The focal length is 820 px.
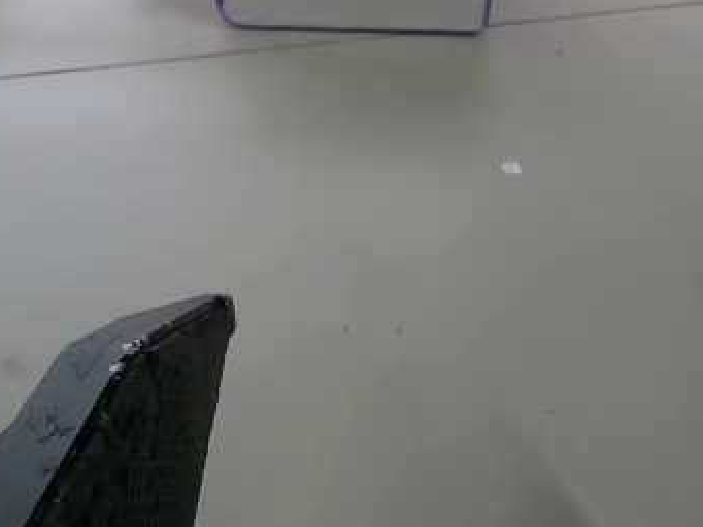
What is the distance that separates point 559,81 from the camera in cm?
26.4

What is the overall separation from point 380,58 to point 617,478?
185mm

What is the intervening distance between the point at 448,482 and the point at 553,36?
210 millimetres

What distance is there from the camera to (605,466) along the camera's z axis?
13.6 cm

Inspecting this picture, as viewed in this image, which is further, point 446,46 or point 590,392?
point 446,46

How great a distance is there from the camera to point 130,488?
0.07 m

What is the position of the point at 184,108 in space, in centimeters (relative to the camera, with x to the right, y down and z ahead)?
(-5.0, -4.7, 25.1)

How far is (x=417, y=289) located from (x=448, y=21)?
14.9 cm

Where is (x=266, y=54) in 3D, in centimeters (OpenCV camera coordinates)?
(-2.8, -7.2, 28.4)

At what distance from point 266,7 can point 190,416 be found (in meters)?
0.23

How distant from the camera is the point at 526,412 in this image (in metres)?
0.15

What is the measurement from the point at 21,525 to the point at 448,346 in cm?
10.9

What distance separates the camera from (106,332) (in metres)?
0.08

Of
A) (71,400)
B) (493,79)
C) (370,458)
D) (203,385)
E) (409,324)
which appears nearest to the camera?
(71,400)

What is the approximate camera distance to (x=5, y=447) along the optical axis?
0.07 metres

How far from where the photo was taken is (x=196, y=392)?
0.09 meters

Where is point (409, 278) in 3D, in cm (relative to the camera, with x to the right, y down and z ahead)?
(1.3, 0.3, 17.9)

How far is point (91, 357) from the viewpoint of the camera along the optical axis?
0.260ft

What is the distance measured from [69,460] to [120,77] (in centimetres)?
22.1

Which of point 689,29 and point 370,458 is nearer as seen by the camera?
point 370,458

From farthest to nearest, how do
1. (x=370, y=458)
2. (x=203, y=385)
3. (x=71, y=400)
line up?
1. (x=370, y=458)
2. (x=203, y=385)
3. (x=71, y=400)

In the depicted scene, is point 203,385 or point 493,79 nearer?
point 203,385

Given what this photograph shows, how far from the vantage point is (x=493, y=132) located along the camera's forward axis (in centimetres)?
23.6
